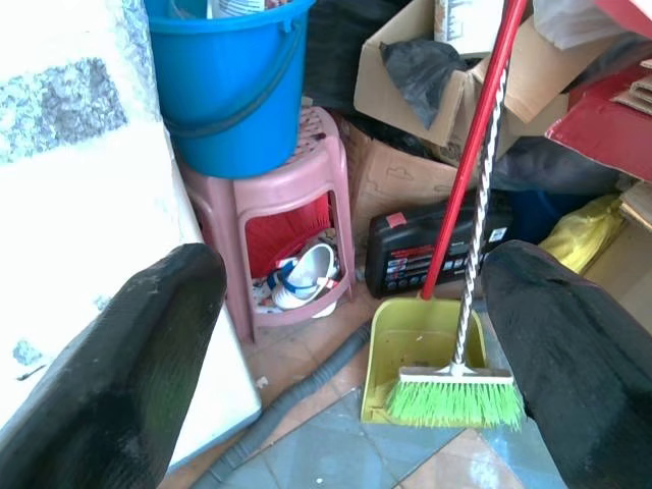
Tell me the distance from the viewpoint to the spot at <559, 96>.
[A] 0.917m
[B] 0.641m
[B]
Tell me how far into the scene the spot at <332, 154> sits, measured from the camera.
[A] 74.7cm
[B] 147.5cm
[A]
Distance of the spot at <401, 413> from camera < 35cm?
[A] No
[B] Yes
[A]
